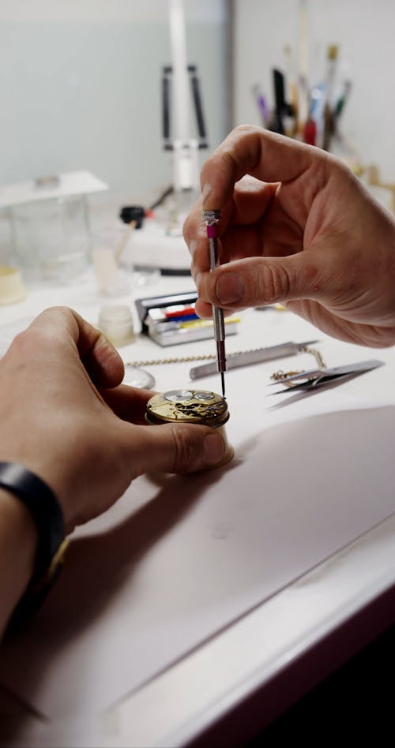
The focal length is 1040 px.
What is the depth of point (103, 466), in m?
0.461
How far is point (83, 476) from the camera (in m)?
0.452
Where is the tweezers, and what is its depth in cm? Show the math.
Location: (324, 375)
Opposite edges: (268, 386), (383, 362)
Size in the image = √((383 - 268)² + (386 - 362)²) = 117 px
Real size ≈ 6.8 cm
Distance = focal length · real size / size in the image = 1040 · 6.8 / 117 = 60.4 cm
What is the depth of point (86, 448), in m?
0.454
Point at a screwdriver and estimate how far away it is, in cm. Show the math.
Location: (217, 312)
Opposite edges: (211, 211), (223, 397)
Size in the image = √((223 - 211)² + (397 - 211)²) = 186 px
Real size ≈ 10.1 cm
Distance = focal length · real size / size in the image = 1040 · 10.1 / 186 = 56.5 cm
